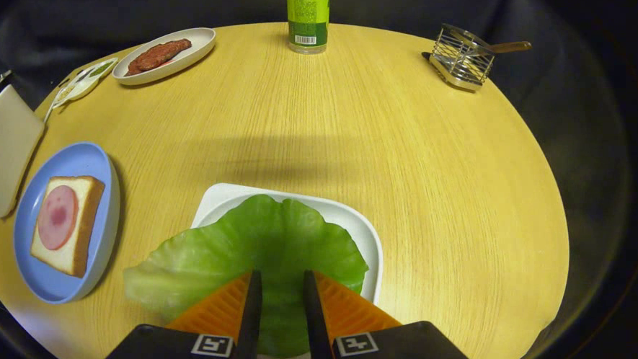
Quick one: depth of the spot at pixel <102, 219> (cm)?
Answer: approximately 14.5 cm
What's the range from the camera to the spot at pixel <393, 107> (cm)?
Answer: approximately 26.0 cm
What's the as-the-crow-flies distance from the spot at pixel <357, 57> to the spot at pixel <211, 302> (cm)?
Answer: approximately 39.3 cm
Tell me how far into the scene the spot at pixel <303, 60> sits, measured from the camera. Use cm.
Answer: approximately 31.0 cm
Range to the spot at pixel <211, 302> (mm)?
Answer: approximately 96 mm
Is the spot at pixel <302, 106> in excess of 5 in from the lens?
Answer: yes
